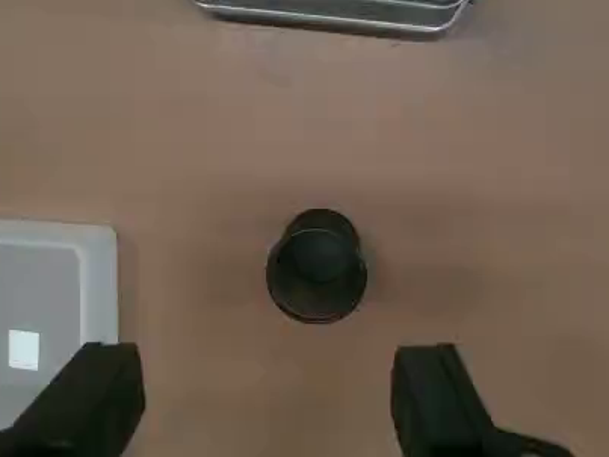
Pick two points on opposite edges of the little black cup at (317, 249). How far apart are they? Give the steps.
Actual size ≈ 11.3 cm
Edges: (317, 209), (317, 323)
Size in pixels = 323 − 209 = 114 px
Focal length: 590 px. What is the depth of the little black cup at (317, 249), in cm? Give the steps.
Depth = focal length × actual size ÷ size in pixels = 590 × 11.3 ÷ 114 = 58.5 cm
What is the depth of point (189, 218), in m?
0.617
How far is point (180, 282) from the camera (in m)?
0.628
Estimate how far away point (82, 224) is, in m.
0.625
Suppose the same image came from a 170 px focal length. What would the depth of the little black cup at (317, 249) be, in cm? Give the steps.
Depth = focal length × actual size ÷ size in pixels = 170 × 11.3 ÷ 114 = 16.9 cm
